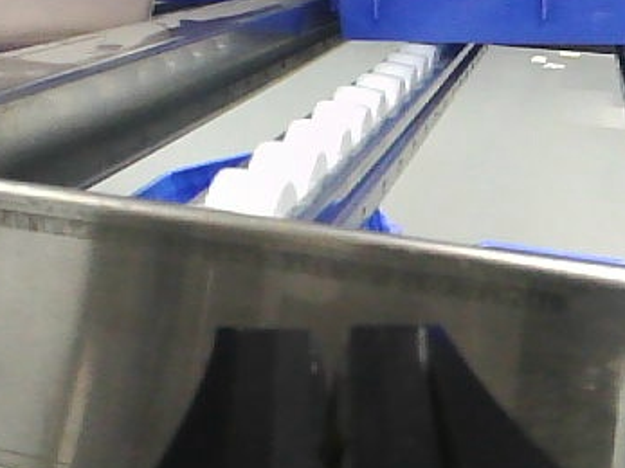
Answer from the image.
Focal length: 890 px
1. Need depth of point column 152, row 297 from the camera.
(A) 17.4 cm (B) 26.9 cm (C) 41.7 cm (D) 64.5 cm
(A)
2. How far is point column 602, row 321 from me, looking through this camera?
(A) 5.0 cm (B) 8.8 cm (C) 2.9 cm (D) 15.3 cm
(D)
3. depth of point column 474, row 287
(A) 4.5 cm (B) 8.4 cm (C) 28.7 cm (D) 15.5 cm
(D)
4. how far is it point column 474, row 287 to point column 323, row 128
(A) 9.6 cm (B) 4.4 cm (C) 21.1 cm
(C)
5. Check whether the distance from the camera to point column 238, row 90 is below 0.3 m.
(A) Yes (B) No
(B)
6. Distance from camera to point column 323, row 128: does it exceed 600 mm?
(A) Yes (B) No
(B)
